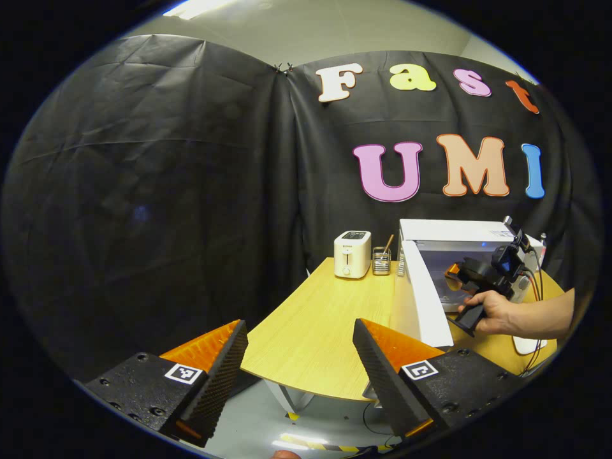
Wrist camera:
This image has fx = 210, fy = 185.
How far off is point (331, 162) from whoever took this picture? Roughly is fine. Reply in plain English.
The estimated depth of point (331, 162) from the camera is 92cm.
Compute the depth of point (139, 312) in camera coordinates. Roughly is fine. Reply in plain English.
In this image, the depth of point (139, 312) is roughly 33cm.
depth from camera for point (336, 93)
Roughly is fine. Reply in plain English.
From the viewpoint of this photo, point (336, 93) is 82cm away.
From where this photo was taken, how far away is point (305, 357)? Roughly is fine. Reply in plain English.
Point (305, 357) is at a depth of 35cm.
